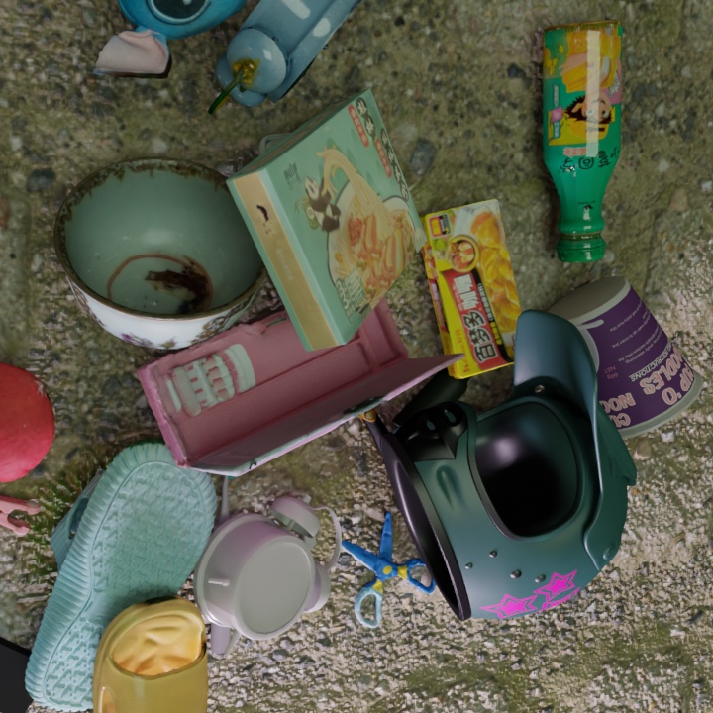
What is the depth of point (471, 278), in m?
0.819
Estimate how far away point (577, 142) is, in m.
0.789
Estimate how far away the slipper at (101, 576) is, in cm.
78.0
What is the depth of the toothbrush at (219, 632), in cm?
83.6
